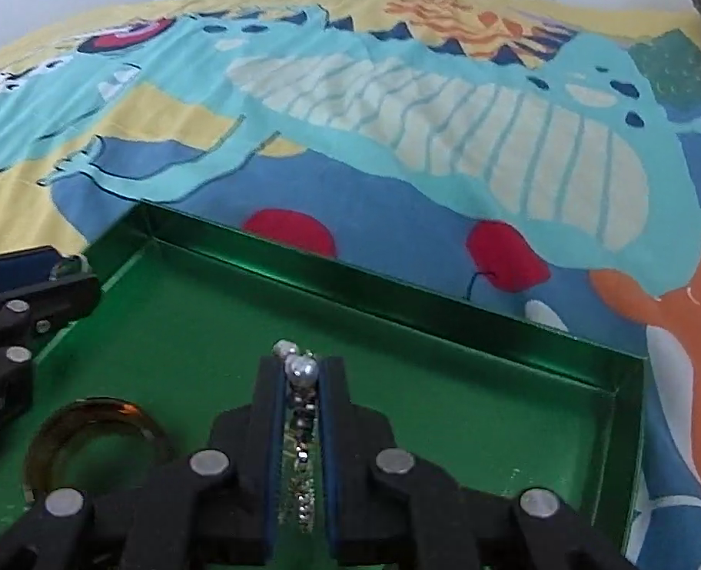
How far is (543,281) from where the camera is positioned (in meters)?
0.248

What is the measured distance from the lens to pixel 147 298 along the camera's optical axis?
10.10 inches

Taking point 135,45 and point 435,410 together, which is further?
point 135,45

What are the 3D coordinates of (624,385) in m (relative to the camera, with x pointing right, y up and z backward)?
(0.136, -0.052, -0.201)

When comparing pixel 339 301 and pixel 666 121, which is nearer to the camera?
pixel 339 301

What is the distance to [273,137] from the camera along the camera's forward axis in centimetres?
36.9

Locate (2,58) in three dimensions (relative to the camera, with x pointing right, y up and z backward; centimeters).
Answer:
(-72.0, 46.4, -69.9)

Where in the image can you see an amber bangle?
[91,430]

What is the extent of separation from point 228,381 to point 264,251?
73 millimetres

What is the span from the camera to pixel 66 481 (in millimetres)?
175

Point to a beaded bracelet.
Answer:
(302, 376)

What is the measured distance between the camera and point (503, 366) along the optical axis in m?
0.226

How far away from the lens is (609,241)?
0.903 ft

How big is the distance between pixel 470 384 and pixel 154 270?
7.62 inches

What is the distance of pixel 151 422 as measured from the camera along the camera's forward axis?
0.630ft

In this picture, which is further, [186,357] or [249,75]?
[249,75]

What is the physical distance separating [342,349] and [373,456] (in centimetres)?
15.0

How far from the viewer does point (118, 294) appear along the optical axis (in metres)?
0.257

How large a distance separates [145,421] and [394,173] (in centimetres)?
22.8
